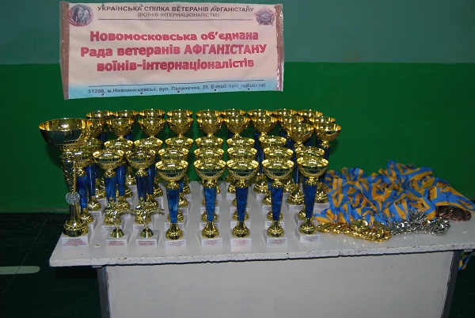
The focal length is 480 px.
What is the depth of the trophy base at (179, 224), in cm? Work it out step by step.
Edge pixels: (164, 224), (185, 224)
Physical span ~ 6.7 cm
Span in the image = 185 - 164 = 21 px
Depth = focal length * physical span / span in the image = 480 * 6.7 / 21 = 153.1 cm
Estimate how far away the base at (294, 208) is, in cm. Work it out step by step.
Edge pixels: (285, 203), (304, 205)
Physical span ~ 7.0 cm
Span in the image = sqrt((304 - 285)**2 + (205 - 203)**2) = 19 px
Depth = focal length * physical span / span in the image = 480 * 7.0 / 19 = 176.8 cm
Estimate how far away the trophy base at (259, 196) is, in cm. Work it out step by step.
Edge pixels: (252, 193), (268, 196)
Physical span ~ 5.9 cm
Span in the image = sqrt((268 - 252)**2 + (196 - 193)**2) = 16 px
Depth = focal length * physical span / span in the image = 480 * 5.9 / 16 = 177.0 cm
